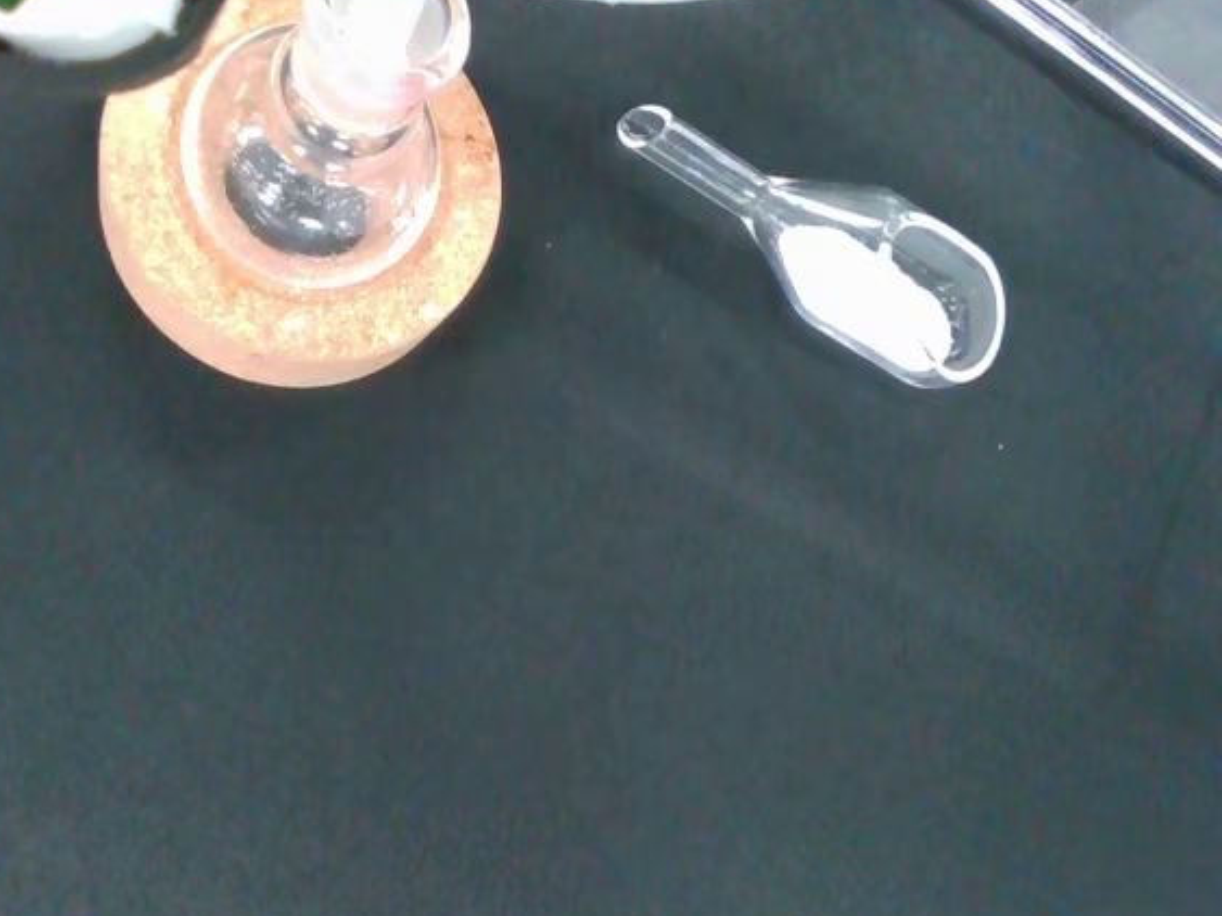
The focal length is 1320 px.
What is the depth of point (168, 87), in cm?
25.5
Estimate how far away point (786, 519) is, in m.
0.32
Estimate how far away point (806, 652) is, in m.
0.32
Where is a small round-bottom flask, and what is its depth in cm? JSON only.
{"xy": [298, 189], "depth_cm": 25.2}
